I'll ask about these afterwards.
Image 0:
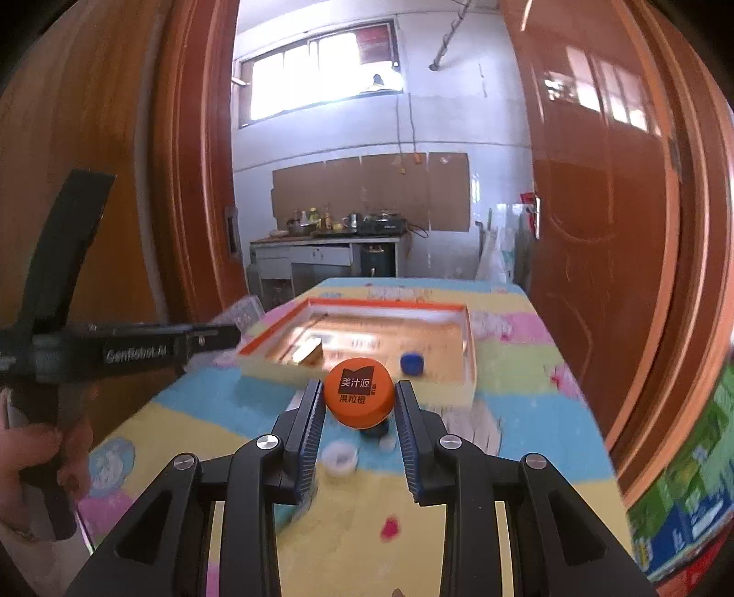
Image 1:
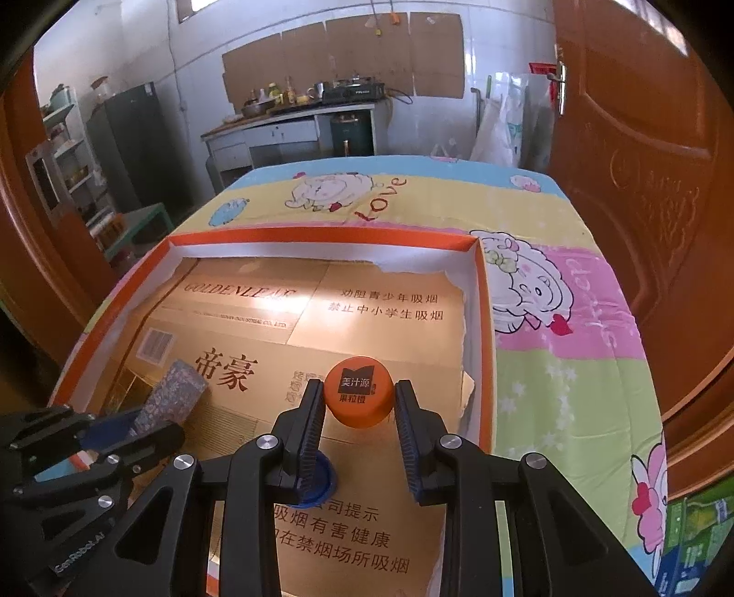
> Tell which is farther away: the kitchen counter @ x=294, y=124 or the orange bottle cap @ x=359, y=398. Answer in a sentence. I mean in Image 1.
The kitchen counter is the farther one.
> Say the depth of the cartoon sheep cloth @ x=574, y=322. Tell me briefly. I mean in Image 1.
Close to 16.1 centimeters.
